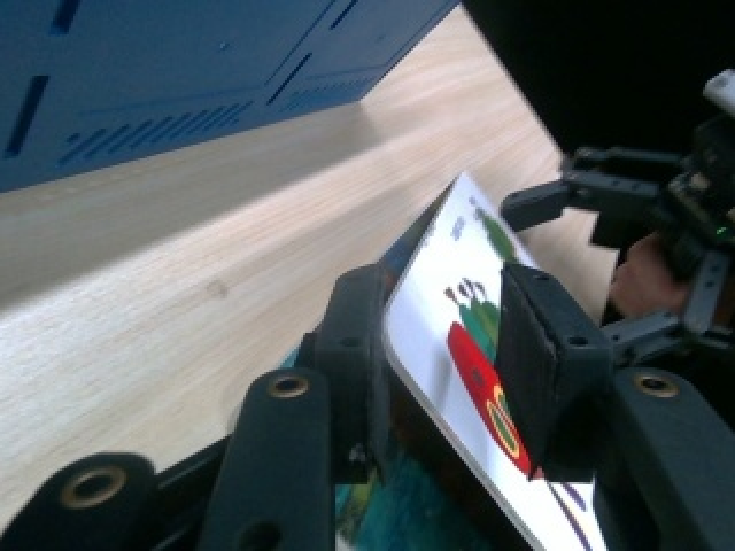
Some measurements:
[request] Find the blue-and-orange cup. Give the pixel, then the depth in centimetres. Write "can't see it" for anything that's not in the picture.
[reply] can't see it
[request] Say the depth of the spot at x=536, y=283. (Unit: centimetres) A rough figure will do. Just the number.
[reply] 10
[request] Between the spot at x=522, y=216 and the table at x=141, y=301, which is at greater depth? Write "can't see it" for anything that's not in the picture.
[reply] spot at x=522, y=216
